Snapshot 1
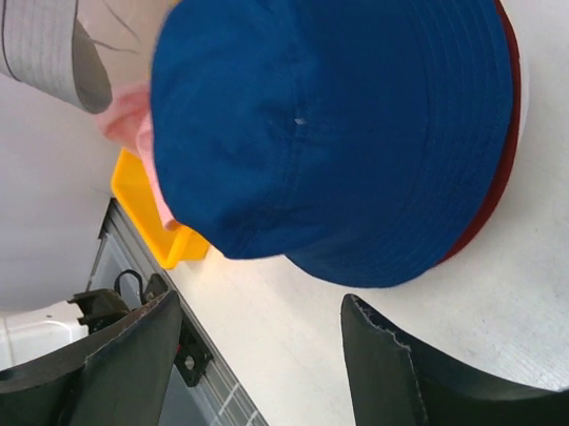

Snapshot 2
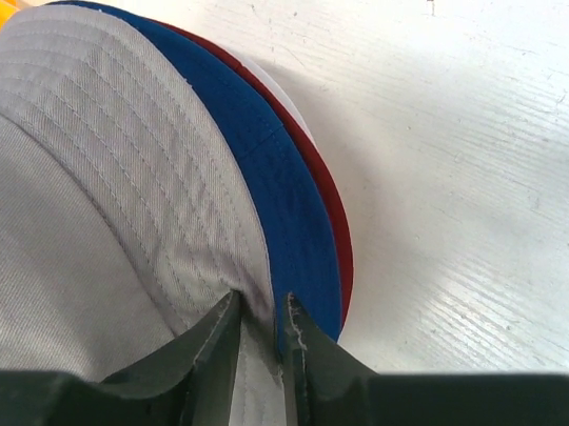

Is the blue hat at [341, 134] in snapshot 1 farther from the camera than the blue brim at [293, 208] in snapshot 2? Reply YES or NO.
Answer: YES
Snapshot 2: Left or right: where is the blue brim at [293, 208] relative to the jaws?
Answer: right
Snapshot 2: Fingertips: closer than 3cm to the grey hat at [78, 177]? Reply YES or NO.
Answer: NO
